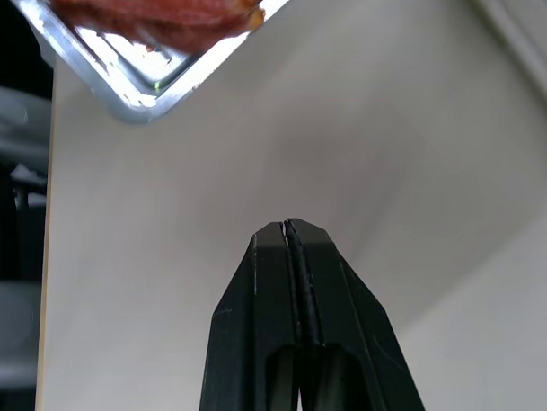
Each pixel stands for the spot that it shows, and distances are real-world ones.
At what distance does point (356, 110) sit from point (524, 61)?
0.080 meters

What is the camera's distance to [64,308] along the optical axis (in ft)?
0.560

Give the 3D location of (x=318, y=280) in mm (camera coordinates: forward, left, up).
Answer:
(66, -8, -14)

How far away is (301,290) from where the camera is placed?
67 millimetres

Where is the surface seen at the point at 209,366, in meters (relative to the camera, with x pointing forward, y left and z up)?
(0.057, 0.010, -0.026)

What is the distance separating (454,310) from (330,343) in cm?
11.0

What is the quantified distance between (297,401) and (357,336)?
1.7 centimetres

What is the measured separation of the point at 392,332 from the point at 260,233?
1.42 inches

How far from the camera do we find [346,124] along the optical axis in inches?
7.02

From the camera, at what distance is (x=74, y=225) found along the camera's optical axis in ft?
0.615

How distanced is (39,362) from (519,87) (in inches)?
10.34

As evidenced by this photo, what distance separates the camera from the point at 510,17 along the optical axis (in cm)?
16.3

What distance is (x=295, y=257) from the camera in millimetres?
74

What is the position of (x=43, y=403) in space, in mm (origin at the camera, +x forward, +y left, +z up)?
(155, 102, -87)

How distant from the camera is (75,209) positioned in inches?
7.50

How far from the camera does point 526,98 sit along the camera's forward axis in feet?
0.551

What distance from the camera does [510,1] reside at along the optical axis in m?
0.161

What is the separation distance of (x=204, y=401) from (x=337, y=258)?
35mm
